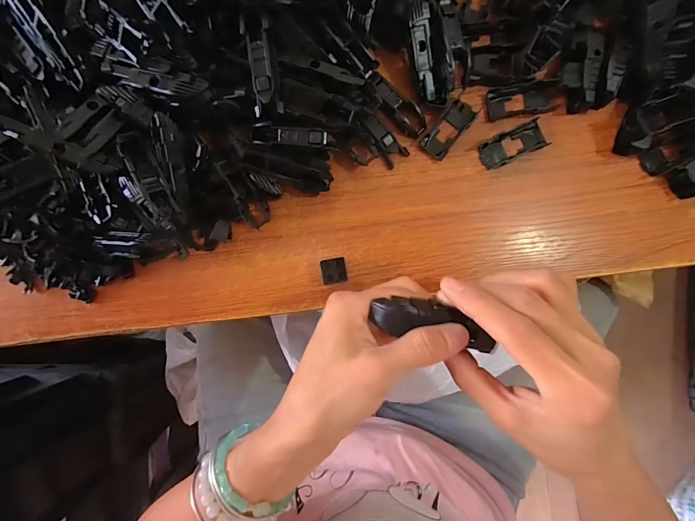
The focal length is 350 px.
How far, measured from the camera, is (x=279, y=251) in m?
0.284

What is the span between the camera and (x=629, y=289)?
0.433 metres

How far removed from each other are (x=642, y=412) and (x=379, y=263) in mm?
1067

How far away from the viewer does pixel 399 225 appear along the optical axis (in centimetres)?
28.4

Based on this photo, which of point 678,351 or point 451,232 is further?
point 678,351

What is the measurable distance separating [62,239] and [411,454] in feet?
1.177

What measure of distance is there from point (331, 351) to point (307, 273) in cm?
11.0

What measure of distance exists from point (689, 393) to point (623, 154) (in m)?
0.947

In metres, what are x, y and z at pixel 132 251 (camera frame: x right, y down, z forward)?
(-0.163, -0.007, 0.261)

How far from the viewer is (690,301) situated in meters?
0.848

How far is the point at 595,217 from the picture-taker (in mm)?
284

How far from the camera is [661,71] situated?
0.838ft

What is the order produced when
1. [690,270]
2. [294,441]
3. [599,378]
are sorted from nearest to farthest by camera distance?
[599,378], [294,441], [690,270]

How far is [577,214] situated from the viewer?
285mm

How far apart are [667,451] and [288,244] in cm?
116.4

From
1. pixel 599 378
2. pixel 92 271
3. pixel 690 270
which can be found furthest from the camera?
pixel 690 270

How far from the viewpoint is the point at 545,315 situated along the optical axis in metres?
0.164

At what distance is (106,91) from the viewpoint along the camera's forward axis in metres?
0.219

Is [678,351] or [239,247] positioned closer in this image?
[239,247]

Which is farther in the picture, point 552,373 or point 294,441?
point 294,441

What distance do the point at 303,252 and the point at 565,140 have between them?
0.235 metres

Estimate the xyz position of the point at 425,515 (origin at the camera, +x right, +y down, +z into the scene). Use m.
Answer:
(0.065, 0.210, 0.285)

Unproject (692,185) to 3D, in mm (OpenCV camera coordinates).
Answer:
(267, -58, 267)
